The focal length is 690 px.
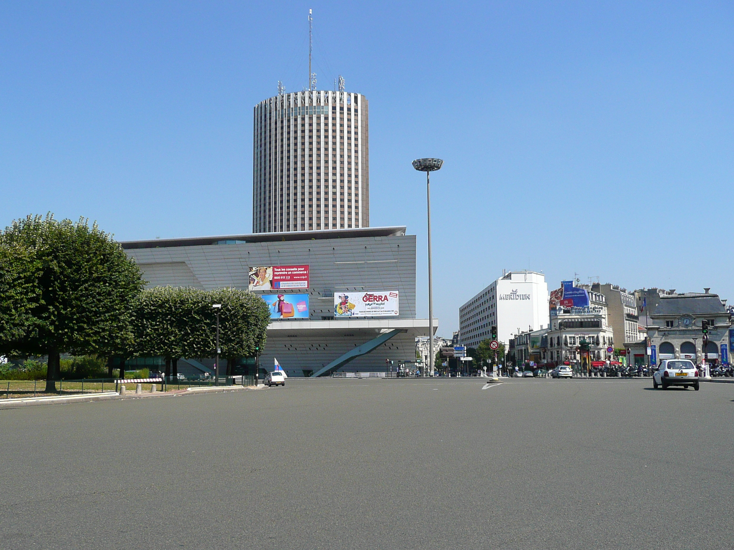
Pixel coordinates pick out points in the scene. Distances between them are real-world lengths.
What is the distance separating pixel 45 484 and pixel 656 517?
665 centimetres

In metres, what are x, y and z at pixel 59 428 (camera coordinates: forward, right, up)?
(15.44, -6.96, -3.47)

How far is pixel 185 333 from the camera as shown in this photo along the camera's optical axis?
188 ft

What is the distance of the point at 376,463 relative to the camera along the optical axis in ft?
31.2

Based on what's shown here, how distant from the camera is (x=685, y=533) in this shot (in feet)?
19.3

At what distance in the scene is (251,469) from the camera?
9.08 metres

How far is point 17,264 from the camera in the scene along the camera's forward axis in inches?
1240

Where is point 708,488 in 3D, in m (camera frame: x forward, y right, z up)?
(7.73, 3.74, -2.34)

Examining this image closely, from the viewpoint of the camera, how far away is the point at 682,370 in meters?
32.5

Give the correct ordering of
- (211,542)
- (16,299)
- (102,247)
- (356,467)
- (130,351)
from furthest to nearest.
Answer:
(130,351), (102,247), (16,299), (356,467), (211,542)

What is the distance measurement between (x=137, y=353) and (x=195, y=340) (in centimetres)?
520

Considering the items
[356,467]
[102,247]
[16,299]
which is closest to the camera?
[356,467]

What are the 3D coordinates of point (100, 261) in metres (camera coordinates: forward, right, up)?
(36.97, -14.43, 0.75)

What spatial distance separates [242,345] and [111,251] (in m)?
22.0

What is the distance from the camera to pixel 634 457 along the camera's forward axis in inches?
391

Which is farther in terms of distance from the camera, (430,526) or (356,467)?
(356,467)

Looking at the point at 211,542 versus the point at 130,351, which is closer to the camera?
the point at 211,542

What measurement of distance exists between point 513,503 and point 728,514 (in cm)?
193

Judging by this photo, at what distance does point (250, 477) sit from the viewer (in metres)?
8.42

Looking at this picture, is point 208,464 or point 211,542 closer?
point 211,542

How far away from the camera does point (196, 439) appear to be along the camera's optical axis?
1278 centimetres

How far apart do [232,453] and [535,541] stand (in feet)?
20.2

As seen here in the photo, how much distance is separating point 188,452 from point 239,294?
50828 millimetres
